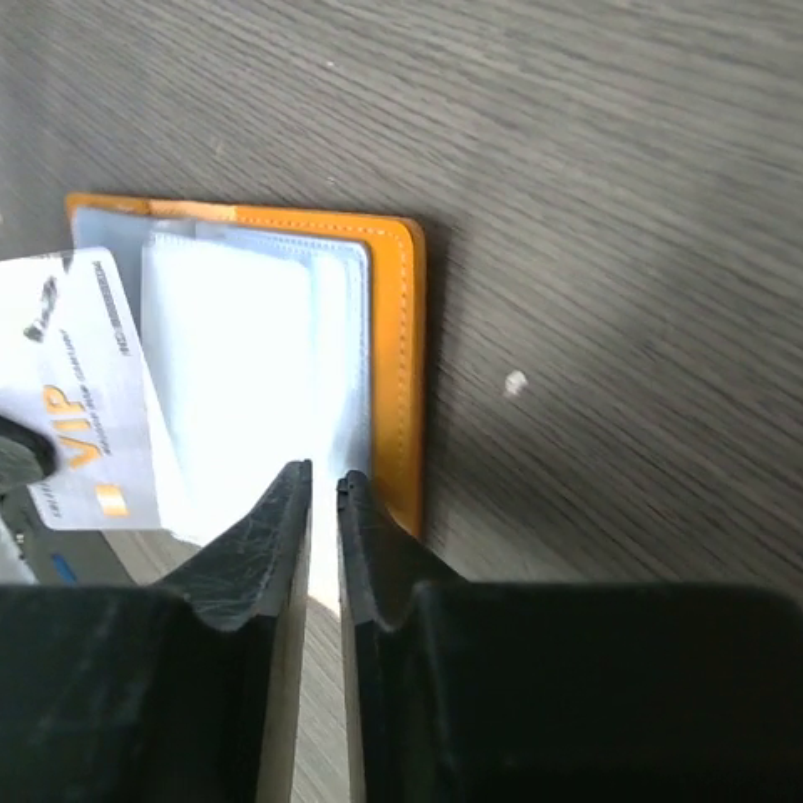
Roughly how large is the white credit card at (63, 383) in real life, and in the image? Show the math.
Physical size ≈ 8.6 cm
Endpoints: (23, 258), (110, 527)
Apparent size = √((110 - 23)² + (527 - 258)²) = 283 px
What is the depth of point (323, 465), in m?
0.159
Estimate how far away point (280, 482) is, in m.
0.130
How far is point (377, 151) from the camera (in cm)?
13.5
